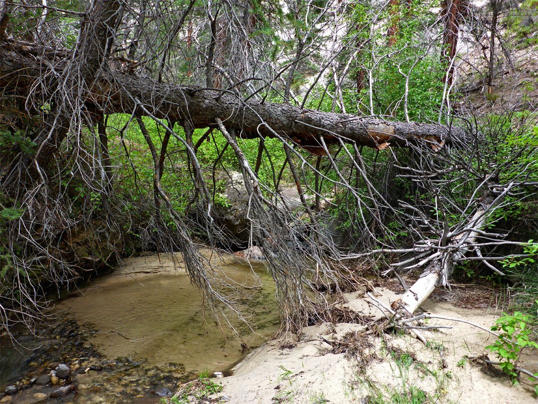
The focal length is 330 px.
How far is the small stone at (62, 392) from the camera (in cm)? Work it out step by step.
Edge pixels: (51, 397), (73, 385)
Real size ≈ 26.0 cm
Size in the image = √((73 − 51)² + (397 − 385)²) = 25 px
Distance from the camera = focal length × real size / size in the image = 330 × 26.0 / 25 = 343.2 cm
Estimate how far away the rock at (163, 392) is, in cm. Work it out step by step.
Edge pixels: (154, 392), (171, 391)
Real size ≈ 17.8 cm
Size in the image = √((171 − 154)² + (392 − 391)²) = 17 px
Distance from the camera = focal length × real size / size in the image = 330 × 17.8 / 17 = 345.5 cm
